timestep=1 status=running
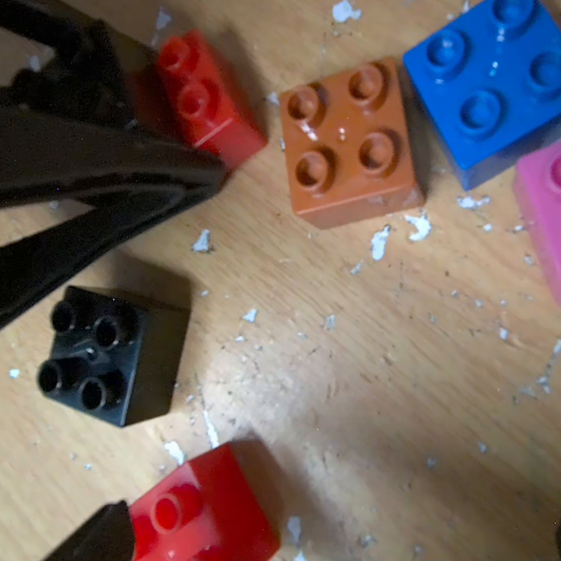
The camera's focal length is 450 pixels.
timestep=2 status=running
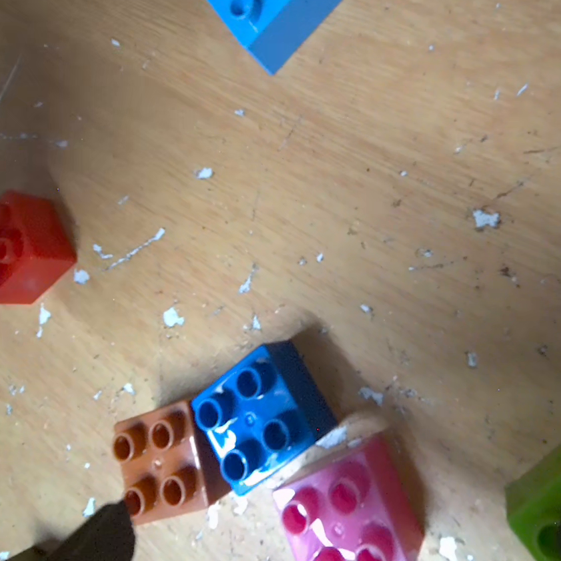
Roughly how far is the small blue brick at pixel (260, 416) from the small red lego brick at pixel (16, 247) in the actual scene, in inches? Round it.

About 5 inches.

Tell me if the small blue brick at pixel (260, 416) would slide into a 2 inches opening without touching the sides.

Yes.

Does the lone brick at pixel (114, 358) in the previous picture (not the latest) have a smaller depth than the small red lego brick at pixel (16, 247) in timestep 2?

Yes.

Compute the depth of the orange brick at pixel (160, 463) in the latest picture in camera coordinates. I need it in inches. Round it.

About 6 inches.

